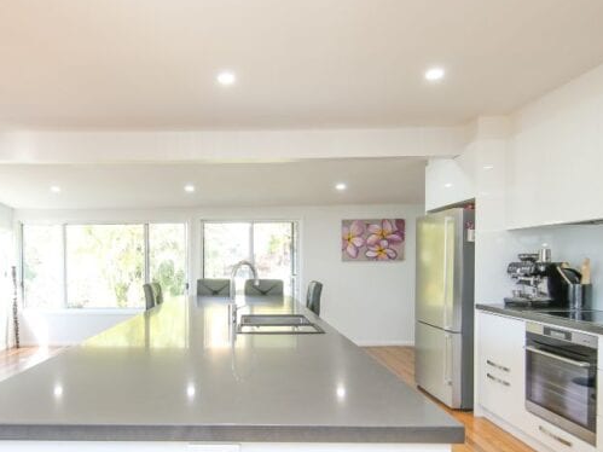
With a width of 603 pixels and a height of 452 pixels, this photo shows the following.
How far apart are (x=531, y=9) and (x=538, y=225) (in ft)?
5.15

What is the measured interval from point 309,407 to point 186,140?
123 inches

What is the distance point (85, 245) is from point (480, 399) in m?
5.46

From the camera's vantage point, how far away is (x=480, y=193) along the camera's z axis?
377 centimetres

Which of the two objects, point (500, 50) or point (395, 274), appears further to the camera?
point (395, 274)

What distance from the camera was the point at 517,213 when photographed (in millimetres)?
3610

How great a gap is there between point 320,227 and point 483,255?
329 centimetres

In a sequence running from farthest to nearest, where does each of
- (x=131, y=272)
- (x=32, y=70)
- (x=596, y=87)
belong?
(x=131, y=272), (x=596, y=87), (x=32, y=70)

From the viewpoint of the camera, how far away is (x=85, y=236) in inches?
251

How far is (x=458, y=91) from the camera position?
325 centimetres

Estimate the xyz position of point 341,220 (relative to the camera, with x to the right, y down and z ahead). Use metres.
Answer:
(0.50, -0.04, 6.84)

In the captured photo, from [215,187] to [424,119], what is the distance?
2.84 metres

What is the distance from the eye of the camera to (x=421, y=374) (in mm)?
4373

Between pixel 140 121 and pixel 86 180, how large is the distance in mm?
2232

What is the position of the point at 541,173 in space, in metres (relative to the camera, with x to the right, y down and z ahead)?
(1.55, -0.32, 3.37)

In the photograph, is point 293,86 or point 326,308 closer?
point 293,86

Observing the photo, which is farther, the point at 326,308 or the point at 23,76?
the point at 326,308

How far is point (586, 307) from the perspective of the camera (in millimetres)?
3293

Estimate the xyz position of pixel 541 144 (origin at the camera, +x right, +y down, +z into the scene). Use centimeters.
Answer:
(156, -52, 340)

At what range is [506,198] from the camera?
375 centimetres

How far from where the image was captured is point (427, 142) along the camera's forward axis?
13.3 ft

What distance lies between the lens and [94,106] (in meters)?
3.13

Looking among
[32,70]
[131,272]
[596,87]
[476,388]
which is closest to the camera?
[32,70]
